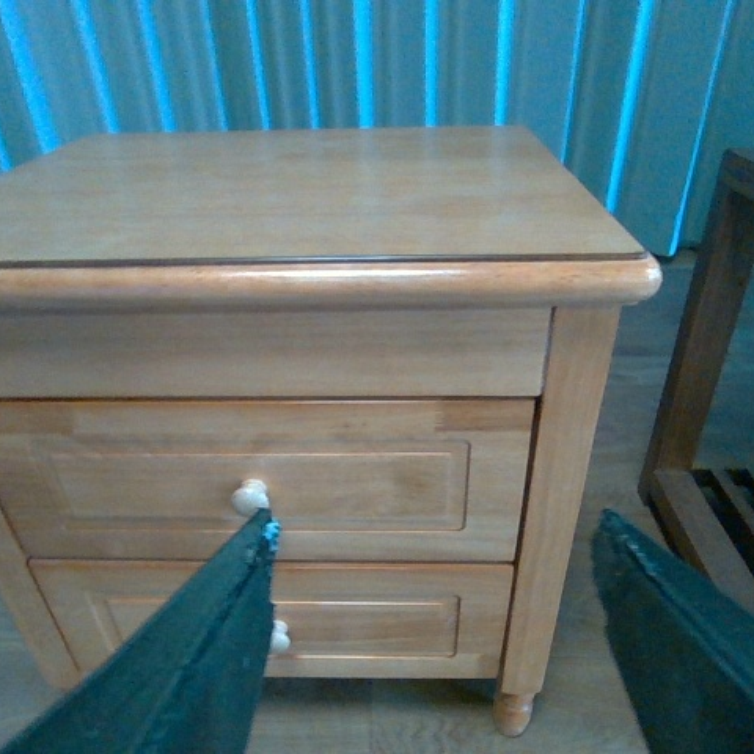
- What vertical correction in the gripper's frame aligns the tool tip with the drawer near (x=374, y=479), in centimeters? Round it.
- The up/down move of the end effector in its own frame that lines it up with the drawer near (x=374, y=479) is 20 centimeters down.
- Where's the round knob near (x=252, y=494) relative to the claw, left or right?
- Going by the photo, left.
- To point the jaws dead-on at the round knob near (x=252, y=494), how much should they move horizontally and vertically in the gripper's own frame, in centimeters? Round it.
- Go 9 centimeters to the left and 20 centimeters down.
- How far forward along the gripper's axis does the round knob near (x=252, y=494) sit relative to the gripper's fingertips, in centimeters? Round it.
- That'd be 24 centimeters.
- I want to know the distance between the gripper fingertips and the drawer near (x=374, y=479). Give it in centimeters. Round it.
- My estimate: 32 centimeters.
